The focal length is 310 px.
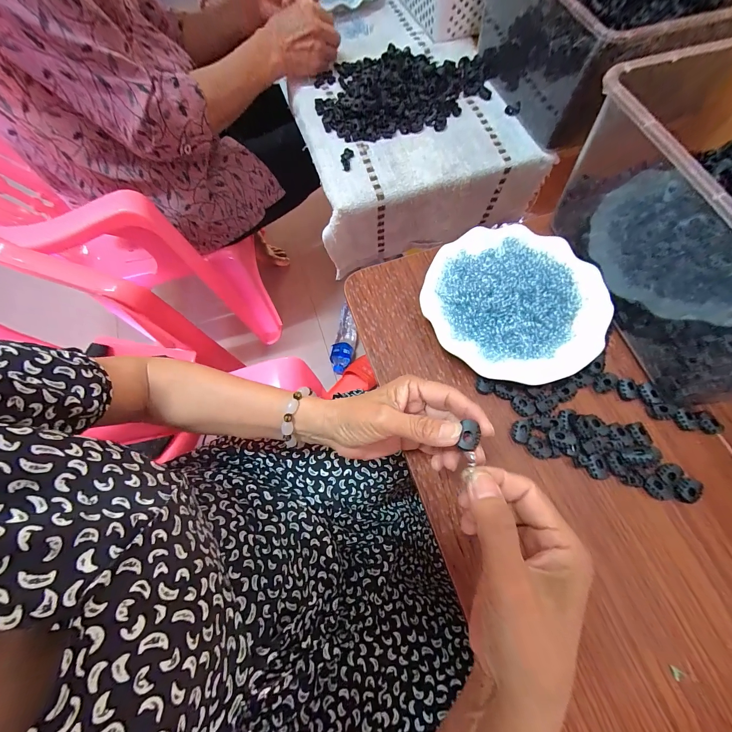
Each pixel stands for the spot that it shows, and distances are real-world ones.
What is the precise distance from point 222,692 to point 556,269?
17.08 inches

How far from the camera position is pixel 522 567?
6.40 inches

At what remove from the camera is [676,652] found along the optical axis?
0.239 m

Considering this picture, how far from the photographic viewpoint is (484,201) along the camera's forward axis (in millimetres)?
507

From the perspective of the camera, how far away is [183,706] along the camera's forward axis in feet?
0.545

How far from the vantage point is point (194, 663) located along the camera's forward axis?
0.584 ft

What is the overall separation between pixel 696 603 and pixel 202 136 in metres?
0.757

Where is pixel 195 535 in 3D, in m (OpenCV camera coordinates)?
(-0.128, 0.126, 0.230)

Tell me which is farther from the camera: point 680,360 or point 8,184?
point 8,184

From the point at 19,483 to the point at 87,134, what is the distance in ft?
1.671

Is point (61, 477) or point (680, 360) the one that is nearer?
point (61, 477)

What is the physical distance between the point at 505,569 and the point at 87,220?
64.8 centimetres

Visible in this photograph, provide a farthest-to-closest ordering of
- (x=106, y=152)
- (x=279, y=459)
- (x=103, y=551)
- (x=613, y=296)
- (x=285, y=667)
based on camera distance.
(x=106, y=152)
(x=279, y=459)
(x=613, y=296)
(x=285, y=667)
(x=103, y=551)

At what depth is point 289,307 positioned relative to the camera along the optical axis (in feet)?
3.461

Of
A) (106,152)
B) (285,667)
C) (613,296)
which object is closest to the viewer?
(285,667)

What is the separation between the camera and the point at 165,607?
18.2cm

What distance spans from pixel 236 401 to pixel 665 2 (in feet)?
2.378

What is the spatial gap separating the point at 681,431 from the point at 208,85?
2.289ft

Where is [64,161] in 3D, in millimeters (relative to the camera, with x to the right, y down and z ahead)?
(-431, -293, 441)

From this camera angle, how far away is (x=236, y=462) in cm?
39.8

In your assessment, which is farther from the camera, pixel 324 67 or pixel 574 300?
pixel 324 67

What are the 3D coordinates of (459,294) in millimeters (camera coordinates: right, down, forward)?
(96, -74, 316)

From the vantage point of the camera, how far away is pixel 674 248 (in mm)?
307
